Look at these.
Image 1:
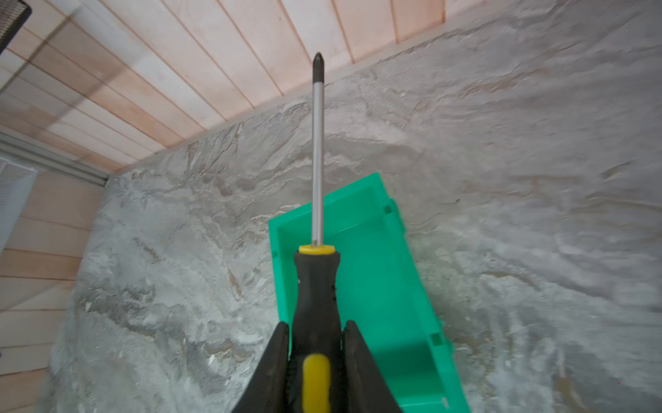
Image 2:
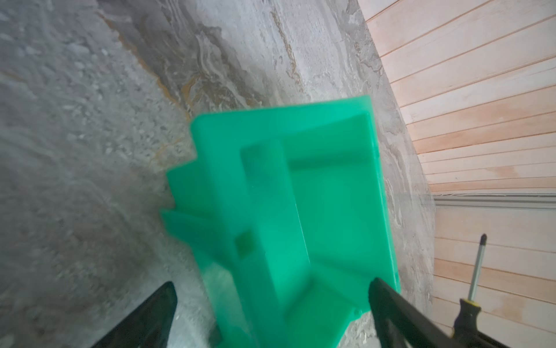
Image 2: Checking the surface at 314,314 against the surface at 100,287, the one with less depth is the surface at 100,287.
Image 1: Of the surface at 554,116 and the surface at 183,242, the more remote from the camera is the surface at 183,242.
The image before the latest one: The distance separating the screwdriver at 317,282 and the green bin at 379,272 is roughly 18.3 centimeters.
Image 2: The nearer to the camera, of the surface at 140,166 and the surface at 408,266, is the surface at 140,166.
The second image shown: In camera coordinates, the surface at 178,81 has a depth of 11.7 centimeters.
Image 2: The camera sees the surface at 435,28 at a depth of 33.5 centimeters.
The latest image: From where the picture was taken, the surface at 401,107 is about 47.8 centimeters away.
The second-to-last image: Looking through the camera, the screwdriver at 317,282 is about 8.4 centimeters away.
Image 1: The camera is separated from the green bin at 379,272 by 24.9 centimeters.
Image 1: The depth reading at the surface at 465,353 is 19.9 centimeters.
